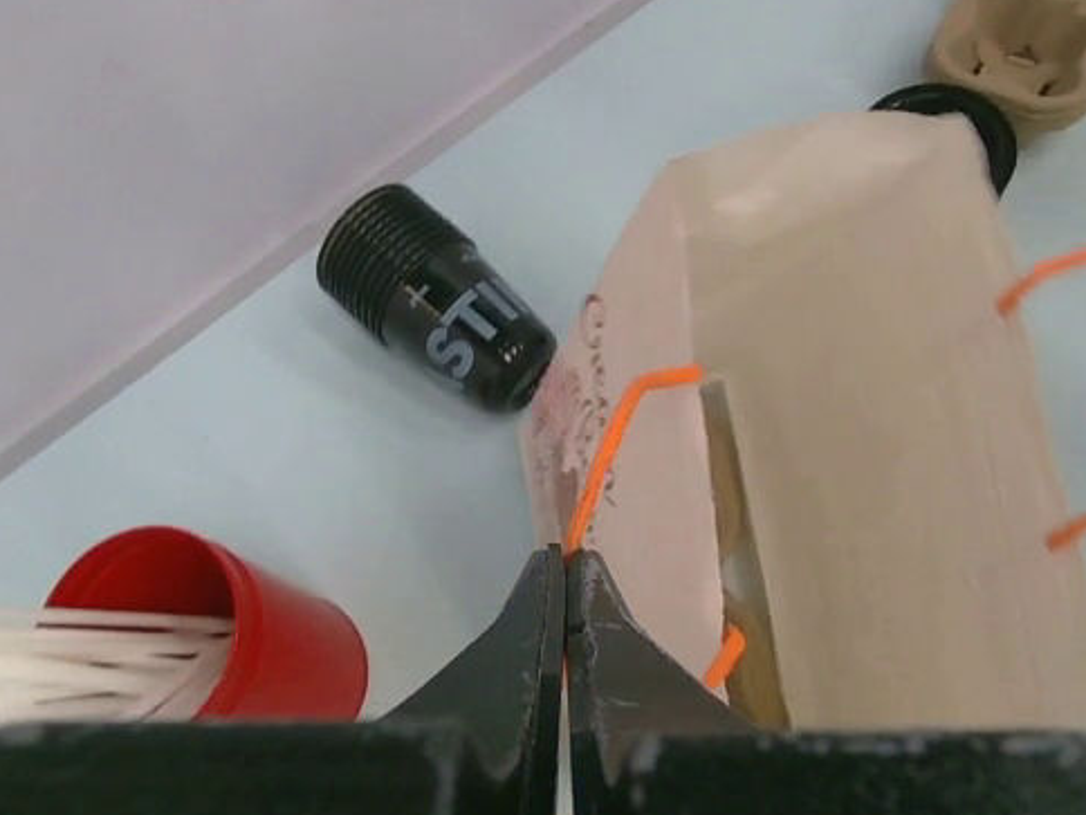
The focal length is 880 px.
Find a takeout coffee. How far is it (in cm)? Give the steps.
Position in the image: (438, 326)
Endpoints: (397, 354), (479, 256)
Size in pixels = √((479 - 397)² + (354 - 256)²) = 128 px
True size ≈ 8.0 cm
Depth = focal length × true size / size in pixels = 880 × 8.0 / 128 = 55.0 cm
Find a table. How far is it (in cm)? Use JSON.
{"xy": [254, 454], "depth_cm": 59.4}
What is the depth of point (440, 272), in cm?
52.7
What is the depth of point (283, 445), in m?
0.592
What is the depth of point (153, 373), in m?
0.632
